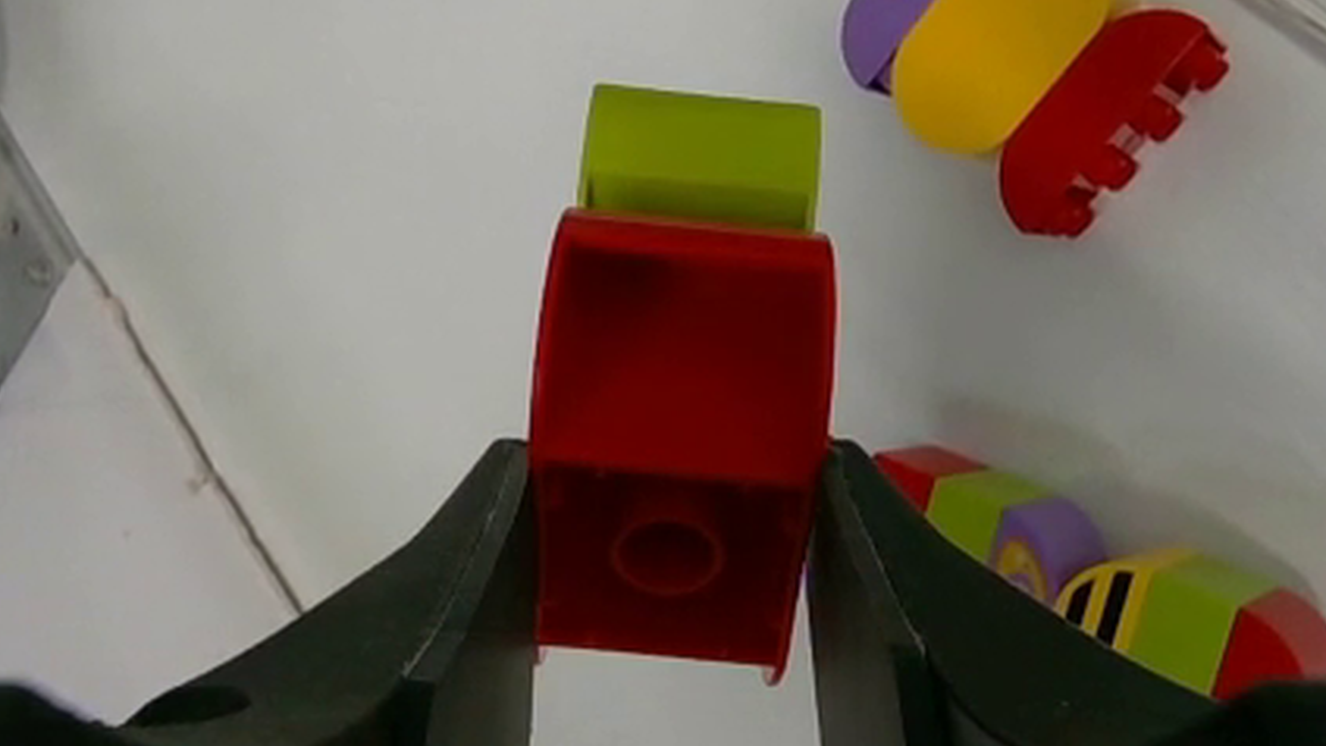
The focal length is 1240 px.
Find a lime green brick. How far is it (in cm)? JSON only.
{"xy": [722, 161], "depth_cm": 16.3}
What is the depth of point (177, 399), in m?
0.514
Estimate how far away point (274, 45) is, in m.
0.484
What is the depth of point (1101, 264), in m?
0.320
